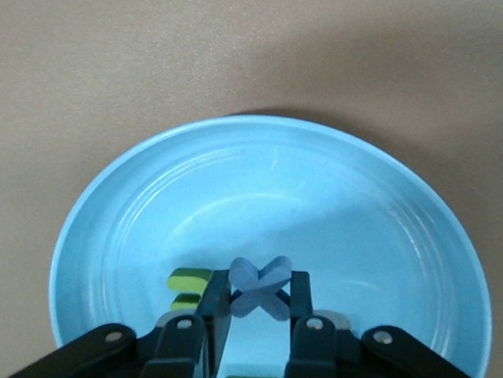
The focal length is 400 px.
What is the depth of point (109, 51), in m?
0.180
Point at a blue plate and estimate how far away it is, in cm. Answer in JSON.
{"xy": [254, 187], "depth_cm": 18.3}
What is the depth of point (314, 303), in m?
0.195
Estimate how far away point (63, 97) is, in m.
0.187
